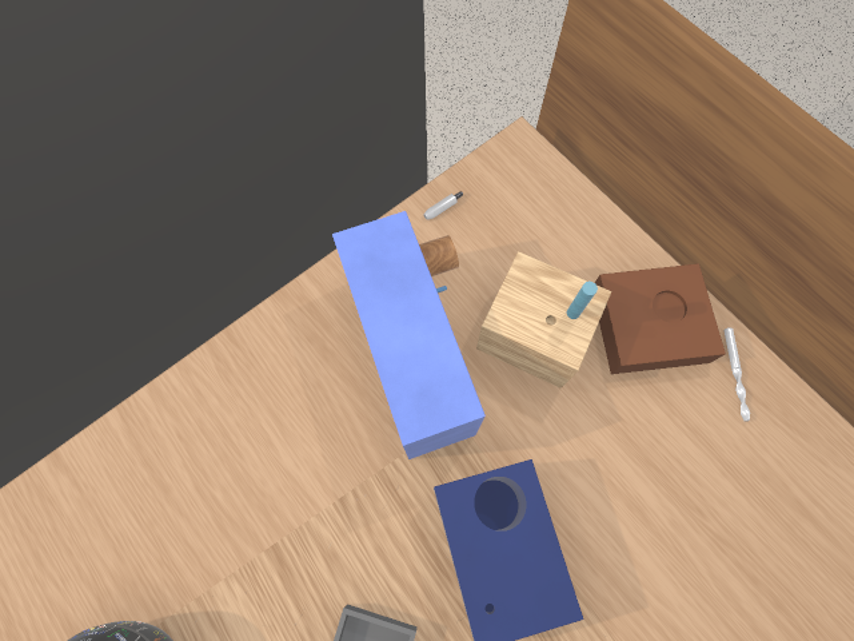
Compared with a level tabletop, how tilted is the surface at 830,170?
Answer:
Roughly 90 degrees
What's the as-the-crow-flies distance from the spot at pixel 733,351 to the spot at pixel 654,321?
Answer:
Roughly 0.088 m
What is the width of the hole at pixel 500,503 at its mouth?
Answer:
Roughly 0.042 m
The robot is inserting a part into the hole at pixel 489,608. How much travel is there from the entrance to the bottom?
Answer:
Roughly 0.008 m
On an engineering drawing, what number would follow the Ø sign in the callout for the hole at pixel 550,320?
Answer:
Roughly 0.009 m
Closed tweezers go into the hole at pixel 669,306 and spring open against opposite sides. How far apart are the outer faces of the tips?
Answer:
Roughly 0.032 m
